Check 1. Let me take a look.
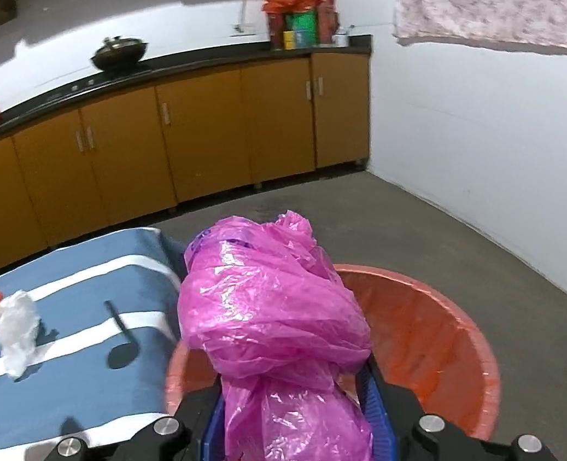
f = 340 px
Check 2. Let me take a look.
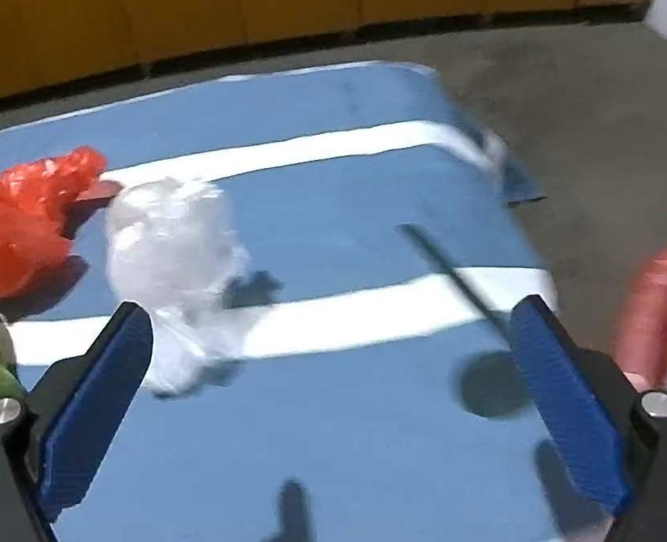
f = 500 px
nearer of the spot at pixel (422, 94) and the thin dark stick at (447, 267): thin dark stick at (447, 267)
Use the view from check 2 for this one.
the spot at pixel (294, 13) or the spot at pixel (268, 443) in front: spot at pixel (268, 443)
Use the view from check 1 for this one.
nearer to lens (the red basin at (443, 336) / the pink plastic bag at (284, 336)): pink plastic bag
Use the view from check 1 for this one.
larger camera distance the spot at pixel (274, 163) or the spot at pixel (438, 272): spot at pixel (274, 163)
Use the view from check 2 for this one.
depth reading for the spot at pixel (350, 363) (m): 0.2
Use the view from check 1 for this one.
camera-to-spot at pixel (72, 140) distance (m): 1.3
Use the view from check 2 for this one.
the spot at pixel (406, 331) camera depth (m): 0.2
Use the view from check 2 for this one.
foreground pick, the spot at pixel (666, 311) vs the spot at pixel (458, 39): spot at pixel (666, 311)
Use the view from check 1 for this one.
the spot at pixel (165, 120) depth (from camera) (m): 1.5
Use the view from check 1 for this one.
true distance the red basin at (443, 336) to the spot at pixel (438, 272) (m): 0.9
